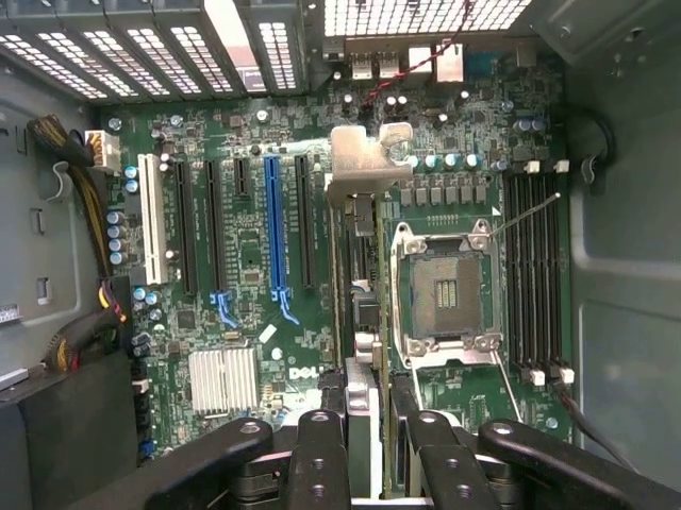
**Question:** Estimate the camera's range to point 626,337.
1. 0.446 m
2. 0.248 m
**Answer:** 2

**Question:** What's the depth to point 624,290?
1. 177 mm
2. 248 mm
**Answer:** 2

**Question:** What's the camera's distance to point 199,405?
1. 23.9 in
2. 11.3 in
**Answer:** 2

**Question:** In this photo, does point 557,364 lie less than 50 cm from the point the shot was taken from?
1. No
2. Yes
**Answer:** 2

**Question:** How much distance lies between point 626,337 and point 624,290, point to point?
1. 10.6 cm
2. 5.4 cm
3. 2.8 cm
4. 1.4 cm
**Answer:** 3

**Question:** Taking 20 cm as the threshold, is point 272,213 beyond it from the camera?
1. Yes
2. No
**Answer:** 1

